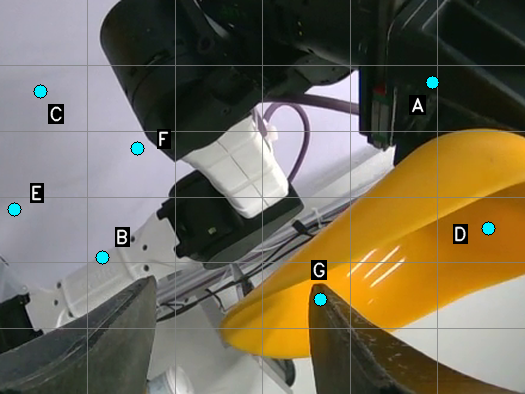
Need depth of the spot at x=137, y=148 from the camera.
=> 79 cm.
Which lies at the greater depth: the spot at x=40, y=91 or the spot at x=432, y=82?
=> The spot at x=40, y=91.
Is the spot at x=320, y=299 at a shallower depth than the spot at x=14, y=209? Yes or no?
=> Yes.
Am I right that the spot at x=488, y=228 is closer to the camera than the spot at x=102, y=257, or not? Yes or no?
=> Yes.
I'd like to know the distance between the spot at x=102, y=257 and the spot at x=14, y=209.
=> 35 cm.
